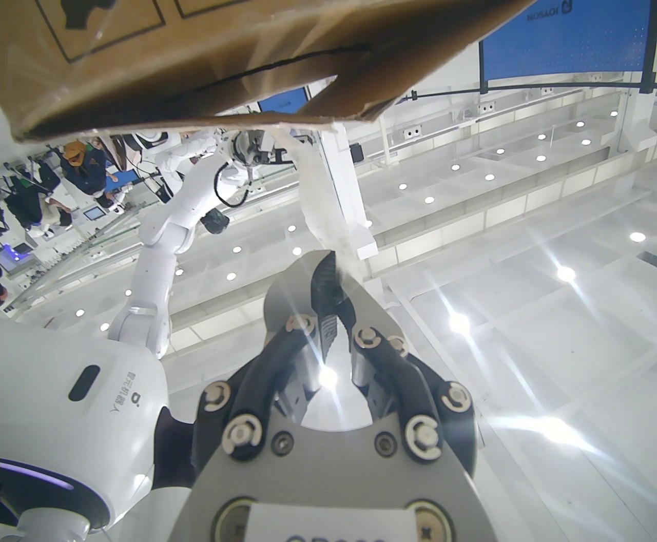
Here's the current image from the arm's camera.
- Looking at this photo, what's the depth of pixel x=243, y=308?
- 569.8 centimeters
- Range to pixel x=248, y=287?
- 590.5 centimeters
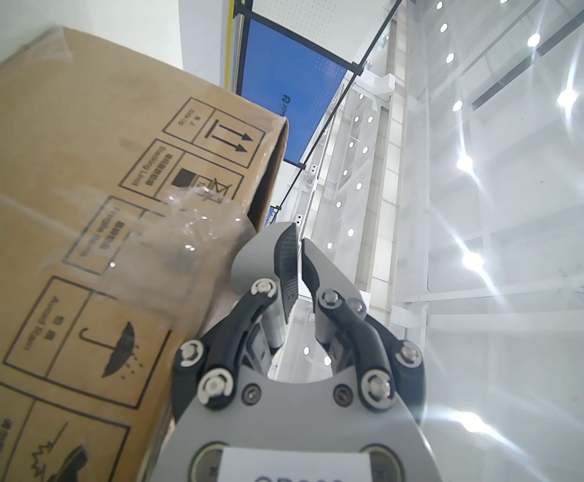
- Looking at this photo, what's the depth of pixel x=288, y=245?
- 11.4 centimeters
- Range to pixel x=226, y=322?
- 7.8 centimeters
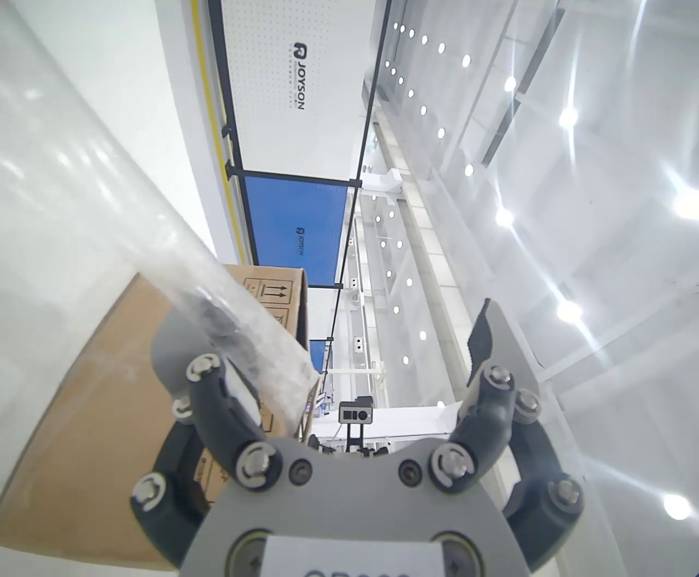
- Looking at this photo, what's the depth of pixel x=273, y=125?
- 200.4 centimeters
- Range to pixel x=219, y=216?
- 209.4 centimeters
